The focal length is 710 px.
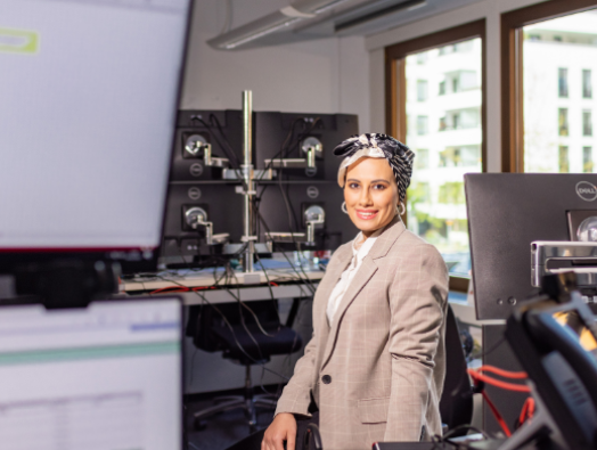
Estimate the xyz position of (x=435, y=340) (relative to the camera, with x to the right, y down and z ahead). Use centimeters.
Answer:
(32, 27, 167)

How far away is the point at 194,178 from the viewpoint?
11.3 ft

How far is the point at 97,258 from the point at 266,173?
9.21 ft

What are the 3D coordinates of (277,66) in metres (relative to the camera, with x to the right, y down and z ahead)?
(-0.18, -1.35, 6.02)

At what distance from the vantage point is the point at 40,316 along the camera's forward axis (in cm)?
62

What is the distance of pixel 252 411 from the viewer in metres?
3.96

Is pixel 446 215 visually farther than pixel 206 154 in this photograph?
Yes

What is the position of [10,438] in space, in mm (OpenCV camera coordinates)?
(-241, 178, 617)

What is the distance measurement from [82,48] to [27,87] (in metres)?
0.06

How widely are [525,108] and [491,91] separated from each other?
0.87 ft

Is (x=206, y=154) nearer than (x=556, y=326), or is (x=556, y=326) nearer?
(x=556, y=326)

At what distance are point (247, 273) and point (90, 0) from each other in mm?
2840

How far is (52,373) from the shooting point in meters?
0.62

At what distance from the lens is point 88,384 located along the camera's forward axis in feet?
2.06

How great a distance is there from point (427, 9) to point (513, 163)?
4.52 ft

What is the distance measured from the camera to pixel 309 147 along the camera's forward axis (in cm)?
354

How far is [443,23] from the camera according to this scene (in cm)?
508

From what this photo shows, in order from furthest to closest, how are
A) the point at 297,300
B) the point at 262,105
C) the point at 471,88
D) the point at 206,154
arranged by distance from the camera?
1. the point at 262,105
2. the point at 471,88
3. the point at 297,300
4. the point at 206,154

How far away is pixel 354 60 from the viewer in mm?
6138

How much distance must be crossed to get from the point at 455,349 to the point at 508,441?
1636 mm

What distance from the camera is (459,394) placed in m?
2.41

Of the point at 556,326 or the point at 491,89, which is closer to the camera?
the point at 556,326

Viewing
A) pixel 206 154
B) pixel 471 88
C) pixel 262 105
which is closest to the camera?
pixel 206 154
